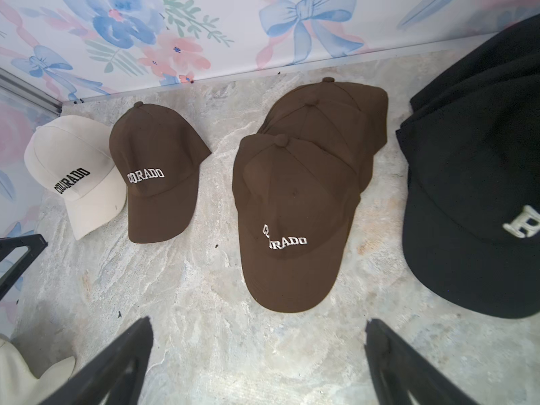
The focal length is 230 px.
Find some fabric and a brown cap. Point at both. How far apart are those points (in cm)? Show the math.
Fabric: at (500, 142), depth ≈ 23.2 cm
Brown cap: at (158, 149), depth ≈ 38.2 cm
Offset in the image plane ≈ 41.8 cm
Depth offset = 38.2 − 23.2 = 15.0 cm
Straight-line distance = √(offset in the image plane² + depth offset²) = √(41.8² + 15.0²) = 44.4 cm
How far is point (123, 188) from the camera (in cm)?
47.6
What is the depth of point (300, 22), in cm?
36.3
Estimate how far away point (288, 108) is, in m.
0.293
